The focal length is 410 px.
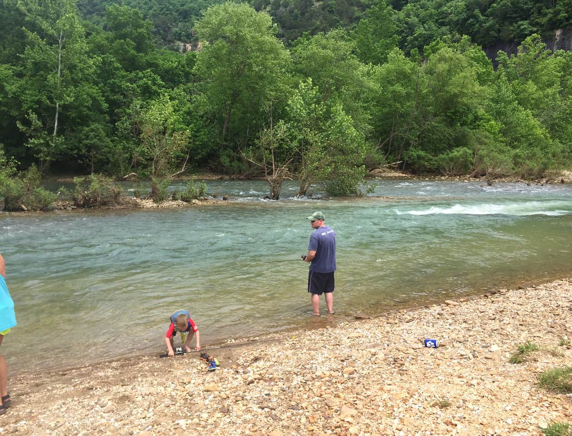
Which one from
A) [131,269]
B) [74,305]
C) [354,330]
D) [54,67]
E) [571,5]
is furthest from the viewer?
[571,5]

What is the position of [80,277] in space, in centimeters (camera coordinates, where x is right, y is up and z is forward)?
(-540, -157, 1082)

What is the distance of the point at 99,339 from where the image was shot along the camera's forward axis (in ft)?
24.1

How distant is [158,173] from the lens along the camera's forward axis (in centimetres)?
2378

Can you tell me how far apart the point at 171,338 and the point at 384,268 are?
22.8 ft

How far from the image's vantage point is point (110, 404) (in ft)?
16.3

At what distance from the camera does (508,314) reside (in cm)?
755

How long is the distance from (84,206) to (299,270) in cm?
1436

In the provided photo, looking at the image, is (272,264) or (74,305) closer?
(74,305)

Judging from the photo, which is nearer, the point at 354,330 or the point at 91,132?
the point at 354,330

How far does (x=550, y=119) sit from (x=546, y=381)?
60650mm

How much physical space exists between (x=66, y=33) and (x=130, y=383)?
35.3 m

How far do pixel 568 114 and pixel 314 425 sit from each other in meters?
65.2

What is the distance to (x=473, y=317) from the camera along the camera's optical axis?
761cm

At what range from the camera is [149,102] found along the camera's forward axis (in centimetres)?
4019

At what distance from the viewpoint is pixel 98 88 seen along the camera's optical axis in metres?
38.4

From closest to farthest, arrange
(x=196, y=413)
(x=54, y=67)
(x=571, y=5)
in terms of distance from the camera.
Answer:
(x=196, y=413), (x=54, y=67), (x=571, y=5)

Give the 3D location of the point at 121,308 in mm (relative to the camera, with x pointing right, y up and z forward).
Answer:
(-3492, -1914, 8727)

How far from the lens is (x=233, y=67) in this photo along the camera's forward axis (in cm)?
3662

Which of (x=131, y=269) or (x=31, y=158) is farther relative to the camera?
(x=31, y=158)

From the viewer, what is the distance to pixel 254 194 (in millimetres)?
27547

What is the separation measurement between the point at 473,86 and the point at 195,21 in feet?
96.1

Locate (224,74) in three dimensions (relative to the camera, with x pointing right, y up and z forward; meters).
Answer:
(-5.54, 12.85, 36.84)
